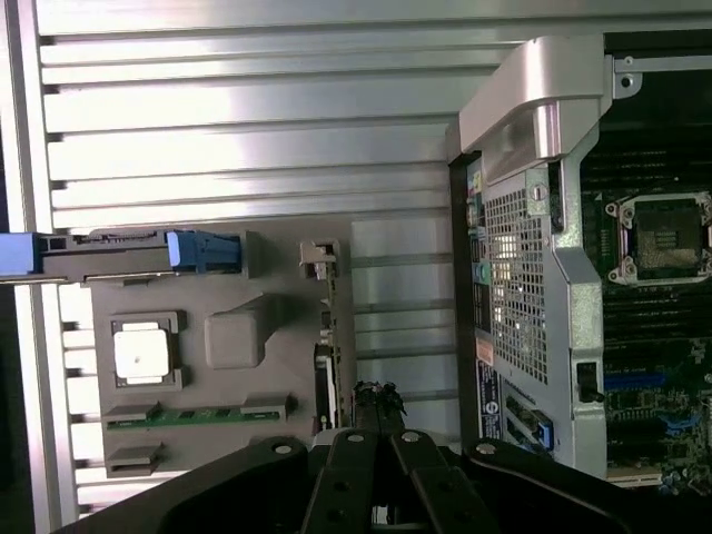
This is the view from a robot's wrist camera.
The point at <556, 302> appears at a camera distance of 0.22 m.
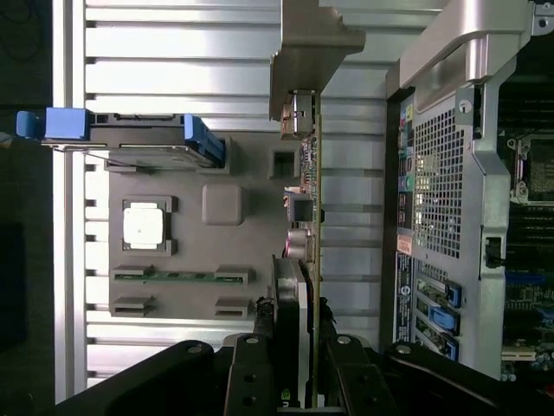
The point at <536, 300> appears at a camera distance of 0.37 m.
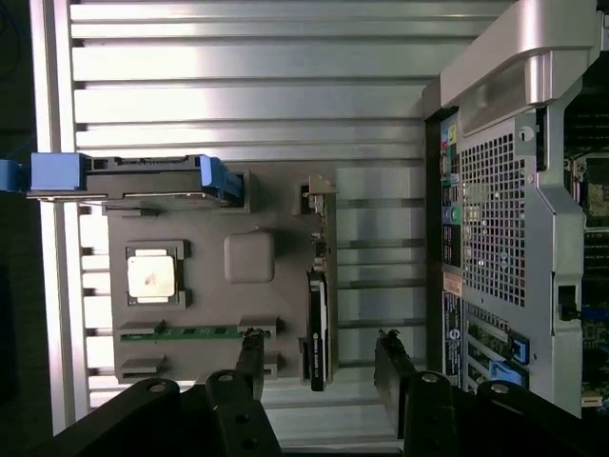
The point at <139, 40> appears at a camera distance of 0.36 m.
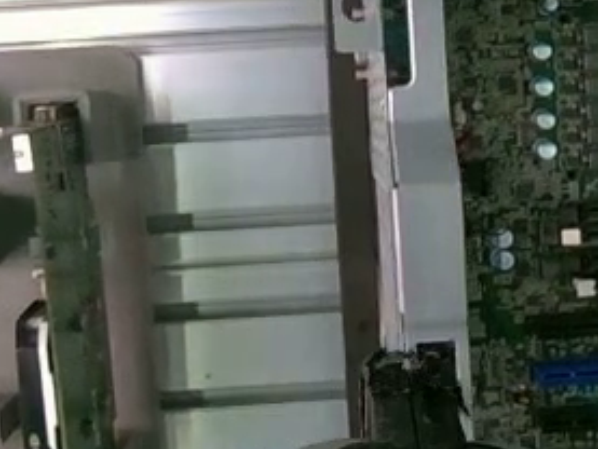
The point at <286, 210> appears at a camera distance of 0.38 m.
